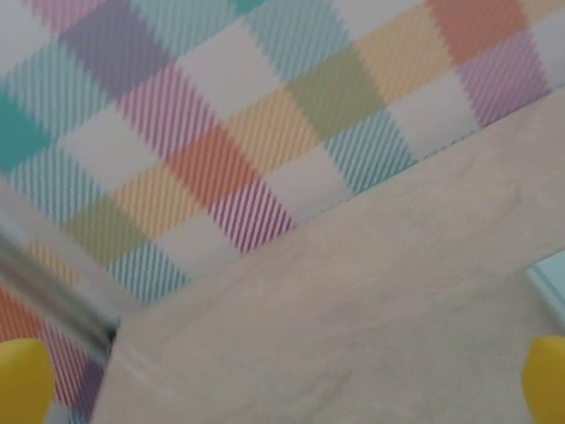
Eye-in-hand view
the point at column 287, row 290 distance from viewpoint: 21.0 inches.
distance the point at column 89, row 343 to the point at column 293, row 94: 18.1 inches.
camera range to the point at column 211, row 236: 25.0 inches.
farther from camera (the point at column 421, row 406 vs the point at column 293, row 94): The point at column 293, row 94.
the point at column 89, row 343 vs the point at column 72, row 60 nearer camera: The point at column 72, row 60.
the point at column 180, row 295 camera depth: 25.6 inches.
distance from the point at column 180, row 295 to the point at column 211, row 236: 3.7 inches.
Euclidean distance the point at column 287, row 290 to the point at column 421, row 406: 8.3 inches.
